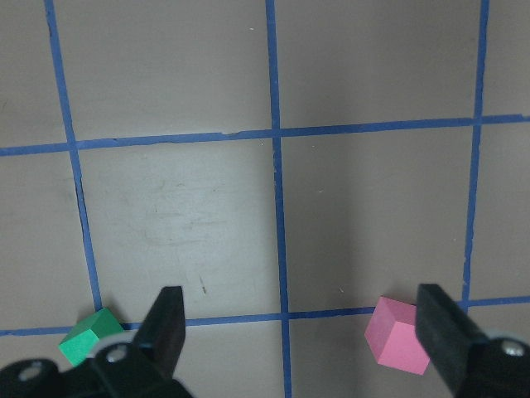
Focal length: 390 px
[request] Cutting the photo along a vertical line between the green cube at [100, 325] and the pink cube at [396, 348], which half, left or right, would the pink cube at [396, 348] end up in?
[reply] right
[request] A sideways reach starts at the green cube at [100, 325] and ends at the pink cube at [396, 348]. Which image direction is that, right or left?
[reply] right
